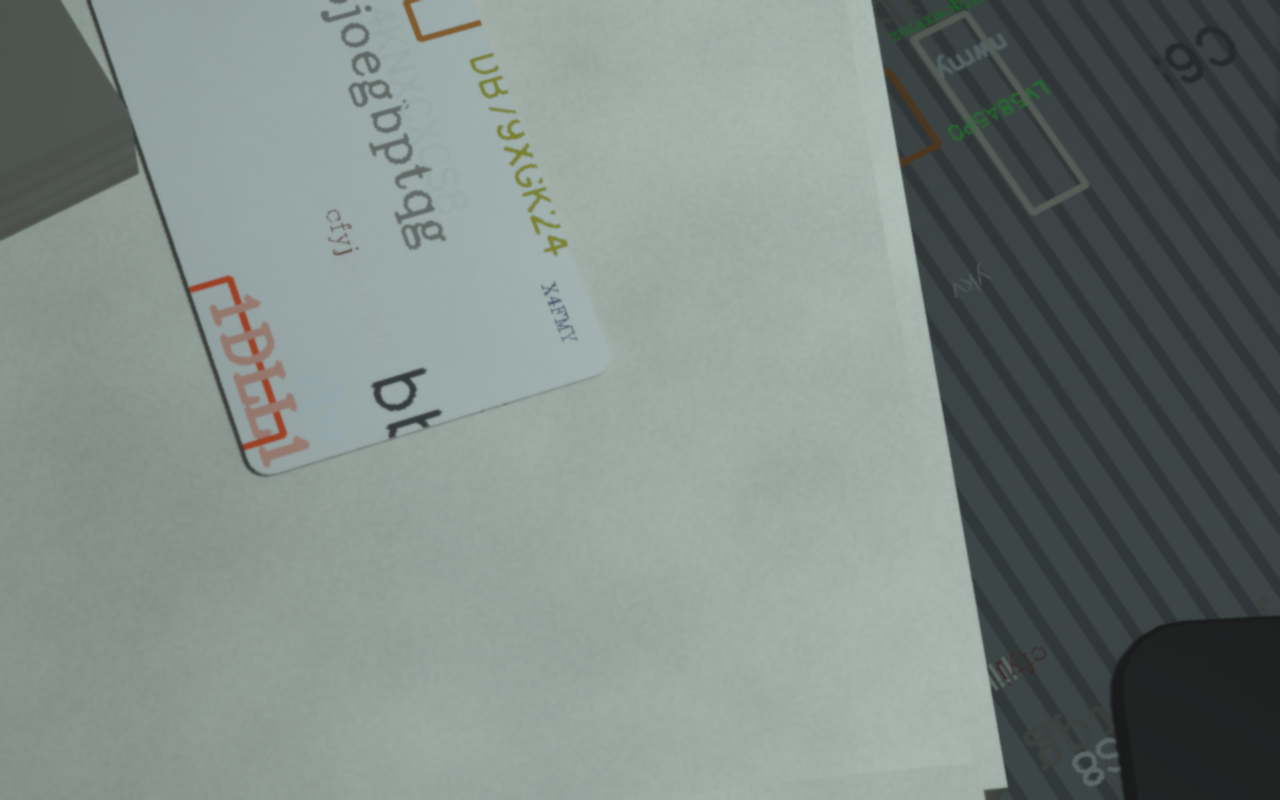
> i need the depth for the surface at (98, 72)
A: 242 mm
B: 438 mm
B
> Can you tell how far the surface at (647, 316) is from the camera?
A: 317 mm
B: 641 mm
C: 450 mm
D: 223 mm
C
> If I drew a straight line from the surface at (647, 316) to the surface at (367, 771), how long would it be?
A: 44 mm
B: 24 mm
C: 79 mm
C
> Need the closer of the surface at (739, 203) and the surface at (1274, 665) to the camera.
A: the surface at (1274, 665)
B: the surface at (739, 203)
B
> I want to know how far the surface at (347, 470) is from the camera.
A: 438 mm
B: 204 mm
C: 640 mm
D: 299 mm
A
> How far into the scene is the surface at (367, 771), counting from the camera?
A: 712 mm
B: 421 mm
B
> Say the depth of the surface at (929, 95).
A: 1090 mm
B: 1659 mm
A
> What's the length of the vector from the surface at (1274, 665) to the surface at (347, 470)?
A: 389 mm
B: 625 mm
B
